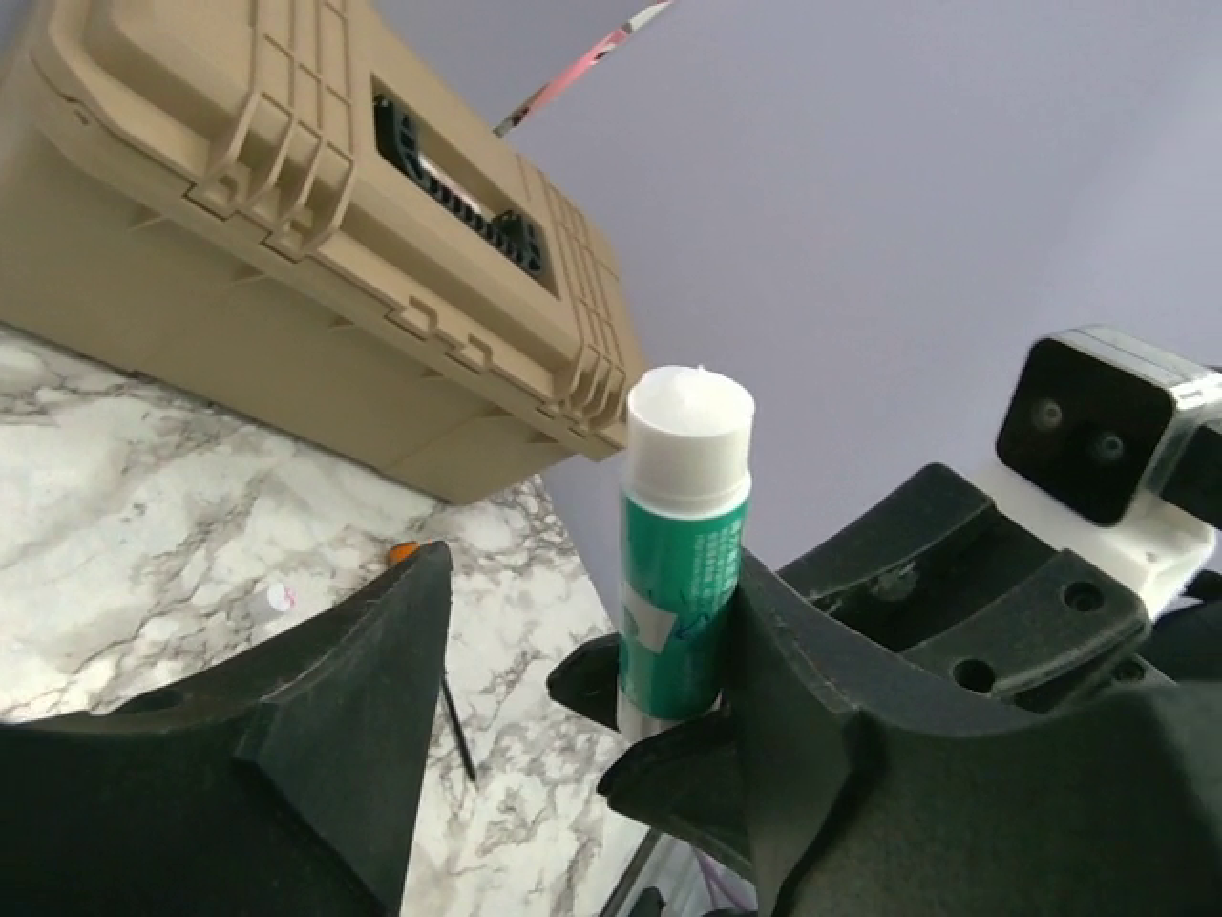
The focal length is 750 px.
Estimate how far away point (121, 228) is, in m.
0.37
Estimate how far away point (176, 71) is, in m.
0.31
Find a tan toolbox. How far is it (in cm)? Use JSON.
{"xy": [256, 211], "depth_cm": 35.3}
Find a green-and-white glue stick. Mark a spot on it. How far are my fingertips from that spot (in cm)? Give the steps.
Where the fingertips would meet: pixel (583, 562), depth ≈ 14.9 cm
Green-and-white glue stick: pixel (690, 415), depth ≈ 10.3 cm
Ahead = object depth - fingertip depth = 10.3 - 14.9 = -4.6 cm
Right of the fingertips ≈ 1.7 cm
Down from the fingertips ≈ -2.6 cm
Straight-line distance = sqrt(ahead^2 + right^2 + down^2) = sqrt((-4.6)^2 + 1.7^2 + (-2.6)^2) = 5.6 cm
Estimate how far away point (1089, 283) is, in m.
0.66
